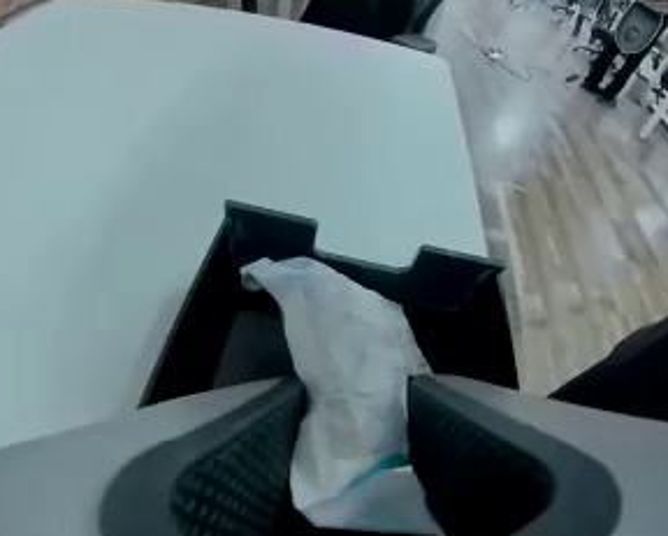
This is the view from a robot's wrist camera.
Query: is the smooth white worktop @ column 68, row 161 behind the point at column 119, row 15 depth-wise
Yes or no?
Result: no
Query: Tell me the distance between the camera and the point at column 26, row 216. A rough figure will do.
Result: 181mm
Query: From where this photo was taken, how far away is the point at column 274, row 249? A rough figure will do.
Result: 161mm
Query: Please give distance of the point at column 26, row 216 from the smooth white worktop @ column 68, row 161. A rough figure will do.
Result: 54mm
